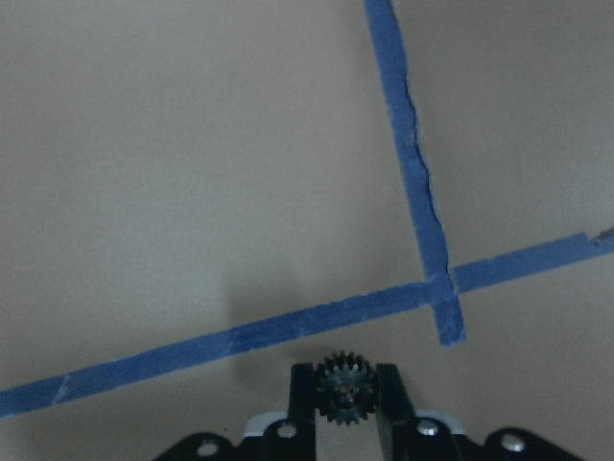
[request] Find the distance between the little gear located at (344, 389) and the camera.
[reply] Approximately 13.9 centimeters.
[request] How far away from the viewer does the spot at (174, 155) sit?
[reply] Approximately 15.0 centimeters.
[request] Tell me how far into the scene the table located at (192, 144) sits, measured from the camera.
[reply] Approximately 15.0 centimeters.
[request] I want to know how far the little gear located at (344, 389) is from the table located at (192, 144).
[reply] Approximately 9.4 centimeters.
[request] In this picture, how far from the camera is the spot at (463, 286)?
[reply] Approximately 16.0 centimeters.
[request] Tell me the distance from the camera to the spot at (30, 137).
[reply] Approximately 14.7 centimeters.
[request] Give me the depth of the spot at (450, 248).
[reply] Approximately 15.8 centimeters.
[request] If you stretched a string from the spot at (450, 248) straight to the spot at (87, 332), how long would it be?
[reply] Approximately 13.1 centimeters.
